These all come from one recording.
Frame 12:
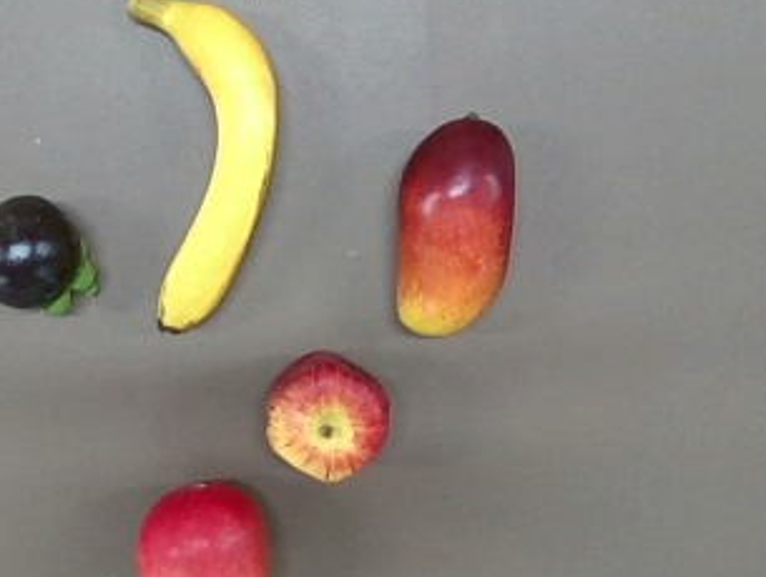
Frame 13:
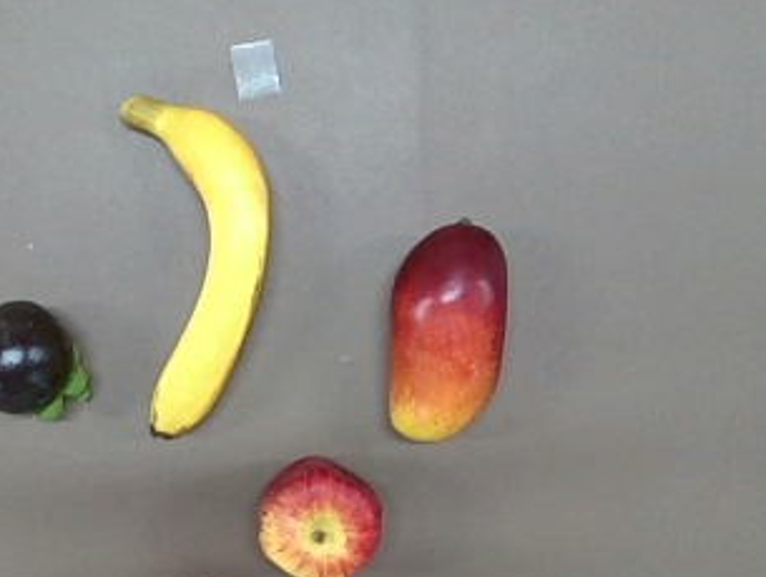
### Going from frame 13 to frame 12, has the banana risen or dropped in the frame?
risen

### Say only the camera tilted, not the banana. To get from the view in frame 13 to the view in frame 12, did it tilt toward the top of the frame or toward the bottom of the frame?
toward the bottom of the frame

